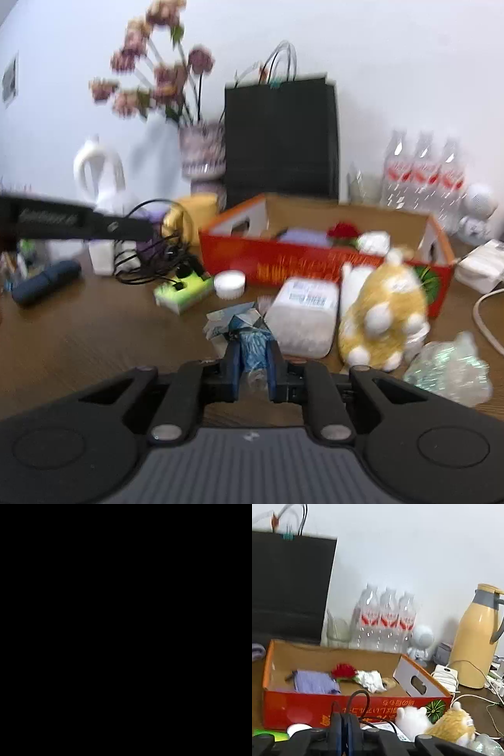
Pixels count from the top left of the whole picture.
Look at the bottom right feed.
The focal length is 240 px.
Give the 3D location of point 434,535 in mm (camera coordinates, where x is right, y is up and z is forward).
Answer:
(196, 320, 751)

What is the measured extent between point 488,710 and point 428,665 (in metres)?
0.29

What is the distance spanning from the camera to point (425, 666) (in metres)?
0.78

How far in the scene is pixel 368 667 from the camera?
0.58m

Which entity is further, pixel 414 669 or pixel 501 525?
pixel 501 525

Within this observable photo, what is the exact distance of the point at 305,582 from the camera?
551 millimetres

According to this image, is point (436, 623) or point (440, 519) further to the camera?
point (436, 623)

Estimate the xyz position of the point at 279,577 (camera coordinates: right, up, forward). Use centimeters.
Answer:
(-23.0, 13.1, 52.8)

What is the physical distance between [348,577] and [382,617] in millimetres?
155

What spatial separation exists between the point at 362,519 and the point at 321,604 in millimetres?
299

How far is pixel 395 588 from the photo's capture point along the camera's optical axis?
754mm

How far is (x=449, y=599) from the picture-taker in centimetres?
83.4

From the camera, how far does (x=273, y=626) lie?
21.55 inches

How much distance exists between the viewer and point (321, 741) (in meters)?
0.09

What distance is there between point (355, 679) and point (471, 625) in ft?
1.24

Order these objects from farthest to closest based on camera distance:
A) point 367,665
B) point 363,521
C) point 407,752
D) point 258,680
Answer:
point 363,521 → point 367,665 → point 258,680 → point 407,752

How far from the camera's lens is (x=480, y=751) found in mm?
302
